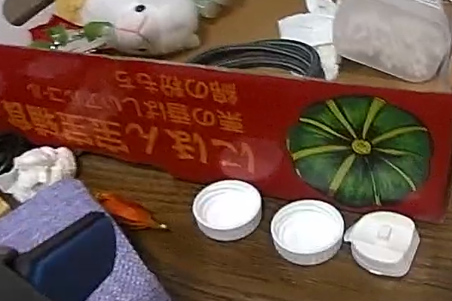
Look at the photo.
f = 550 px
Q: Please say whether the white flip-top cap seen at (385, 239) is narrow enough for gripper fingers that open to 1cm. True or false?
A: false
Q: Starting at the cardboard box seen at (385, 149) in the picture, would you move down or up to reach the white flip-top cap seen at (385, 239)?
A: down
